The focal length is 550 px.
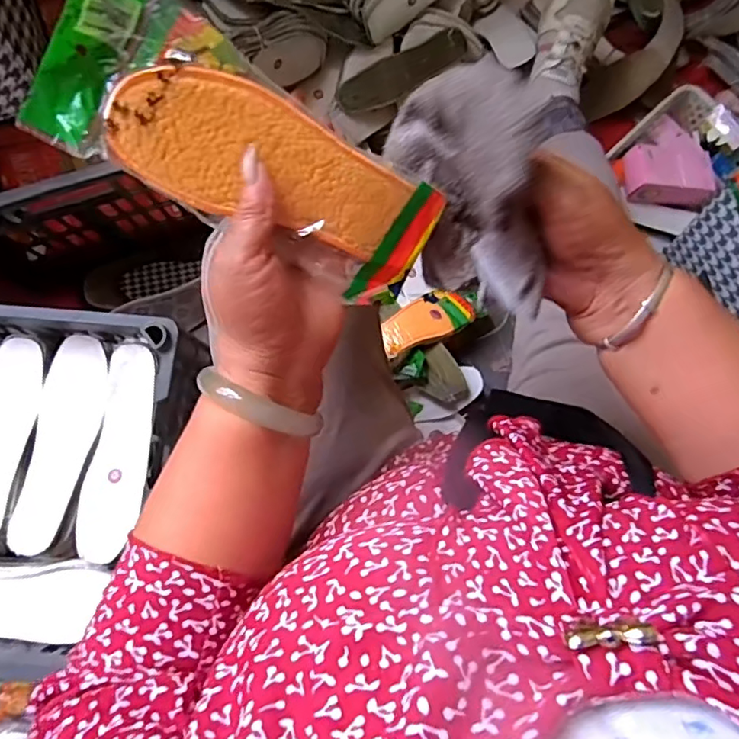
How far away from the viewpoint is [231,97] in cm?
26.7

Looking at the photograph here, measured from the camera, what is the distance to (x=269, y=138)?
278mm

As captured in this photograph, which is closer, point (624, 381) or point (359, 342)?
point (624, 381)

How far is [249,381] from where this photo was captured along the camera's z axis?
29.4cm

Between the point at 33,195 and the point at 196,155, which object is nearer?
the point at 196,155

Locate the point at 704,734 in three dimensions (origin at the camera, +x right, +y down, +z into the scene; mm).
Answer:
(99, 107, 171)

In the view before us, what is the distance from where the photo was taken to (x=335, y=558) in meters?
0.26

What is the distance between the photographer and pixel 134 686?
0.27 meters

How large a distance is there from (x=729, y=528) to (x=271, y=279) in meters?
0.23

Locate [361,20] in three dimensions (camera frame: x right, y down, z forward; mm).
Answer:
(-12, -538, 813)

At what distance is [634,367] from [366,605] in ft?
0.68

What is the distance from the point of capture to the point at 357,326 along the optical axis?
442 mm

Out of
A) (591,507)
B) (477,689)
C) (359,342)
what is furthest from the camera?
(359,342)

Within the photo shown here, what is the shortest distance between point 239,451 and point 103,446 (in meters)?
0.37

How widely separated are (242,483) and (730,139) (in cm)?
88.8

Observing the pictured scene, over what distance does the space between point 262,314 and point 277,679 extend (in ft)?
0.52

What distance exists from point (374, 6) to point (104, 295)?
0.60 meters

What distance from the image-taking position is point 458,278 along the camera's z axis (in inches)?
13.78

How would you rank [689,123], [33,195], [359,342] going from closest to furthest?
1. [359,342]
2. [33,195]
3. [689,123]

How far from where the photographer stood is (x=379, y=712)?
0.628 feet

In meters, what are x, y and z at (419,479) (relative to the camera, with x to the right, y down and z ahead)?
(0.029, 0.063, 0.328)

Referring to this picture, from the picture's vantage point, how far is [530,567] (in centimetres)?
23.4

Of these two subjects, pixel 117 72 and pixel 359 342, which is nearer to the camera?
pixel 117 72
